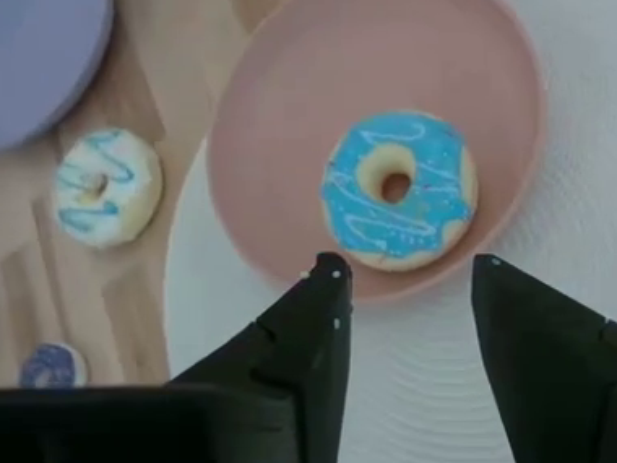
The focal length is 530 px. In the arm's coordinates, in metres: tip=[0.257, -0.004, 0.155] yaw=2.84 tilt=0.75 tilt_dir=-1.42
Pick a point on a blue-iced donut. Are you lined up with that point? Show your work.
Blue-iced donut: pixel (395, 236)
Going straight down, the gripper lands at: (513, 314)
Error right in the image ~ -0.048 m
Error up in the image ~ 0.035 m
Image right, in the arm's axes = (cos(yaw), sin(yaw)) = (cos(2.84), sin(2.84)) = (-0.955, 0.297)
Image up, in the arm's axes = (-sin(yaw), cos(yaw)) = (-0.297, -0.955)
Move = error right * image right + error up * image up = -0.048 * (-0.955, 0.297) + 0.035 * (-0.297, -0.955) = (0.035, -0.048) m
New position = tip + move = (0.257, -0.004) + (0.035, -0.048) = (0.292, -0.052) m
Length of the move = sqrt(0.035**2 + (-0.048)**2) = 0.059 m
Lined up (within 0.02 m)? 0.059 >= 0.02, so no
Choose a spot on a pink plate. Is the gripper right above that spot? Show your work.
Pink plate: pixel (395, 39)
Going straight down, the gripper lands at: (513, 314)
Error right in the image ~ -0.054 m
Error up in the image ~ 0.159 m
Image right, in the arm's axes = (cos(yaw), sin(yaw)) = (cos(2.84), sin(2.84)) = (-0.955, 0.297)
Image up, in the arm's axes = (-sin(yaw), cos(yaw)) = (-0.297, -0.955)
Move = error right * image right + error up * image up = -0.054 * (-0.955, 0.297) + 0.159 * (-0.297, -0.955) = (0.004, -0.168) m
New position = tip + move = (0.257, -0.004) + (0.004, -0.168) = (0.261, -0.172) m
Length of the move = sqrt(0.004**2 + (-0.168)**2) = 0.168 m
Lined up (within 0.02 m)? 0.168 >= 0.02, so no
